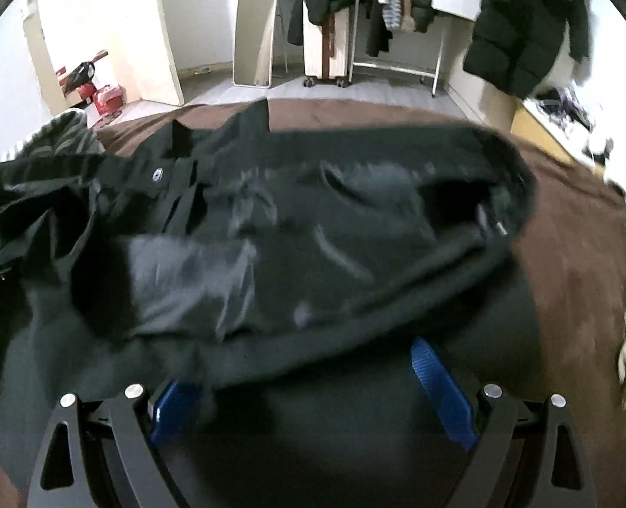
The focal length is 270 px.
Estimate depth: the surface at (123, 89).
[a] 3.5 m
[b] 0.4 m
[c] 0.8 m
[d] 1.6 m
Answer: d
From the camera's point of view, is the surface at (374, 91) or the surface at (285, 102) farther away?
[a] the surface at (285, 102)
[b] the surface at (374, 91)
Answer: b
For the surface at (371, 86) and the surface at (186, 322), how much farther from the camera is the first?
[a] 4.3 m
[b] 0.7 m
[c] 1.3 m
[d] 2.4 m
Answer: c
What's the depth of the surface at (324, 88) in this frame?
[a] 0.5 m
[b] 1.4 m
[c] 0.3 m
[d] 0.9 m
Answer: b
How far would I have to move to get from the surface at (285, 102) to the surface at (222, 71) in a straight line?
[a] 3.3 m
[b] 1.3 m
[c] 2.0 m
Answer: c
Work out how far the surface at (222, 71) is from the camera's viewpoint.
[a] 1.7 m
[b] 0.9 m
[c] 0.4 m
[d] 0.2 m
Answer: a
